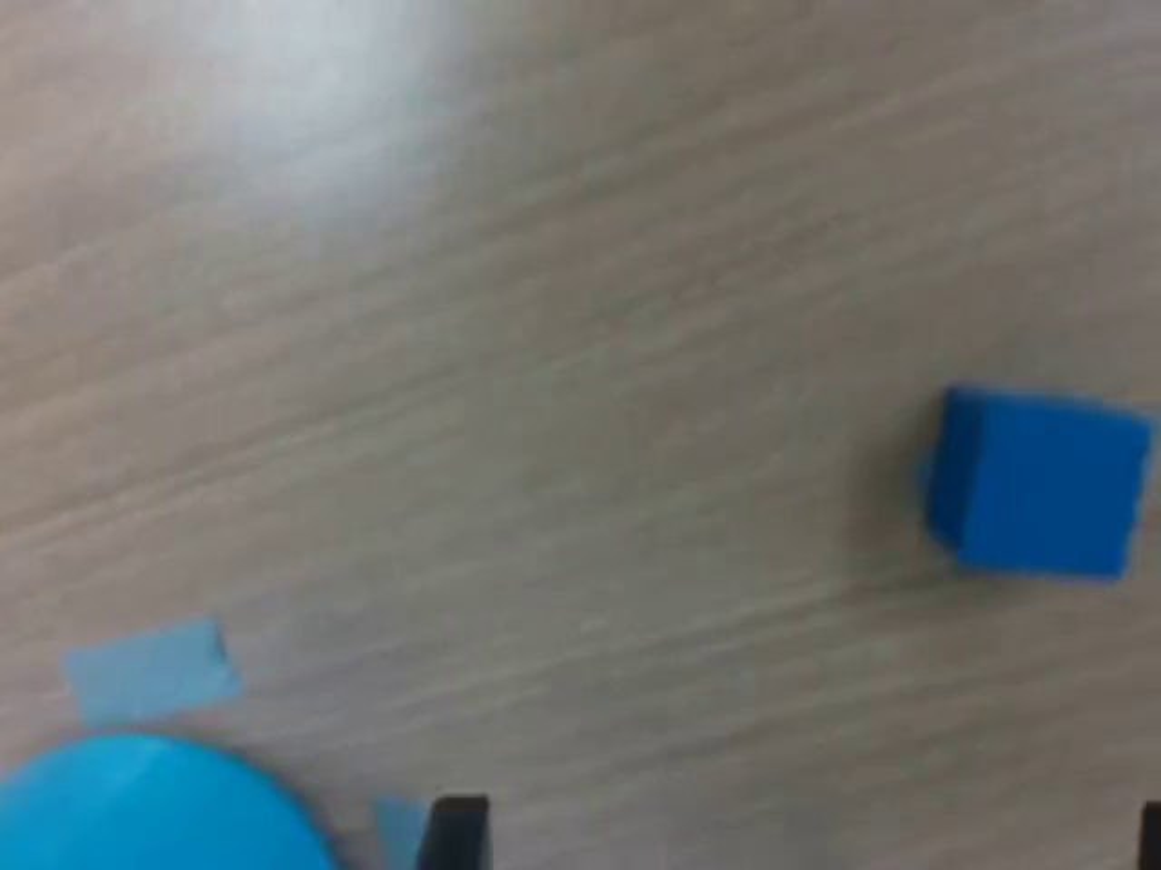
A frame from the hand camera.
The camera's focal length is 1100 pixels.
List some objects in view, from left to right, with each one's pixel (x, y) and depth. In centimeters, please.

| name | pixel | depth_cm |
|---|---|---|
| blue round plate | [107, 802] | 18.9 |
| blue tape piece | [160, 673] | 21.9 |
| blue tape piece | [401, 823] | 22.1 |
| blue cube | [1018, 483] | 17.2 |

